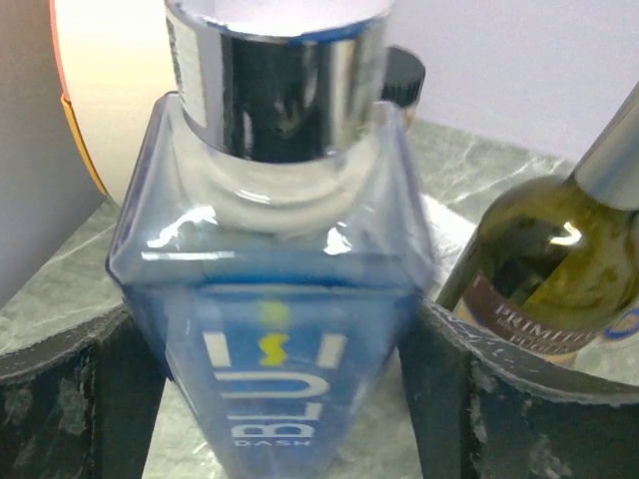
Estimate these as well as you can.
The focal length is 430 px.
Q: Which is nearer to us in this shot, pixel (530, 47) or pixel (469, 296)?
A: Pixel (469, 296) sits closer.
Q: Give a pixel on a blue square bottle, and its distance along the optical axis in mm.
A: (271, 329), 94 millimetres
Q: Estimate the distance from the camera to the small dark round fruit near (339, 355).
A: I can't spot any small dark round fruit.
